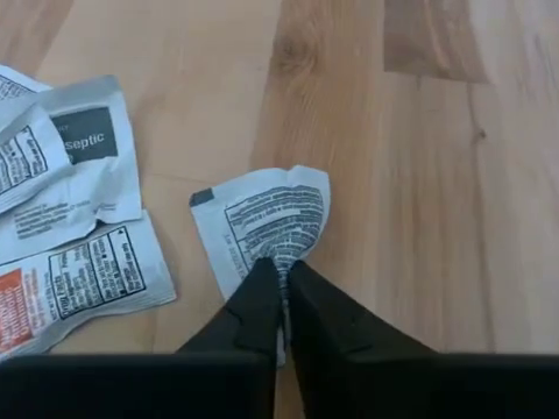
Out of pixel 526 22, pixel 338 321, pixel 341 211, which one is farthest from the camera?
pixel 526 22

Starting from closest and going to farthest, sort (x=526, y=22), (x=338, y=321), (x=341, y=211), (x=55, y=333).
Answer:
(x=338, y=321)
(x=55, y=333)
(x=341, y=211)
(x=526, y=22)

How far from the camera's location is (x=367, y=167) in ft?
0.40

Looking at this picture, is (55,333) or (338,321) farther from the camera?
(55,333)

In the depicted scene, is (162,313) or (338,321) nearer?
(338,321)

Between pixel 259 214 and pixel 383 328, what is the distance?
1.99 inches

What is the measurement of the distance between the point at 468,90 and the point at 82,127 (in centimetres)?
13.0

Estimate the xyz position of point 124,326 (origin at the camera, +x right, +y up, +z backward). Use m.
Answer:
(-0.042, -0.032, -0.099)

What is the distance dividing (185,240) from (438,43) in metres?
0.12

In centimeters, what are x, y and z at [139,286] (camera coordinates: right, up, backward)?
(-3.8, -2.1, -10.0)

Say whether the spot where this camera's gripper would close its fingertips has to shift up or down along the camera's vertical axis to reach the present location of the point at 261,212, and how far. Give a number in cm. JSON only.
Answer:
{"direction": "up", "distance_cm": 1.8}

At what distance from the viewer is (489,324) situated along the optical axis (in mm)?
108

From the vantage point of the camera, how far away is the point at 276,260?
0.339 ft

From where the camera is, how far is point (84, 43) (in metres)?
0.13

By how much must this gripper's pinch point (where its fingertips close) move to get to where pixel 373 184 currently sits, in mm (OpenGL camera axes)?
(29, 26, -11)

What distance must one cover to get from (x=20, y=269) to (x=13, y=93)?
0.201 feet

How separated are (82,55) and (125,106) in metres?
0.04

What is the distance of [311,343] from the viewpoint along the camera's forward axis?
0.08 meters

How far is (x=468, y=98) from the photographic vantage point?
5.33 inches

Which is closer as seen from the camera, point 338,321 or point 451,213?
point 338,321

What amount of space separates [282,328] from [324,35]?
10.7 centimetres

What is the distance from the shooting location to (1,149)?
10.7 cm

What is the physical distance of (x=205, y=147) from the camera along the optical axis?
120mm

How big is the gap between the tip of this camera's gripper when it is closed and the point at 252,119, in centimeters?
5.2

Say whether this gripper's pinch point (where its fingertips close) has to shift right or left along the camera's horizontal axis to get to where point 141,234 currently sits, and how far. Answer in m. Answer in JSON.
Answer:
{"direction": "left", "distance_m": 0.040}

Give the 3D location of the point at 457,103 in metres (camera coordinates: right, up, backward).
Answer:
(0.060, 0.036, -0.134)

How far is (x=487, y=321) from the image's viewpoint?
10.8 centimetres
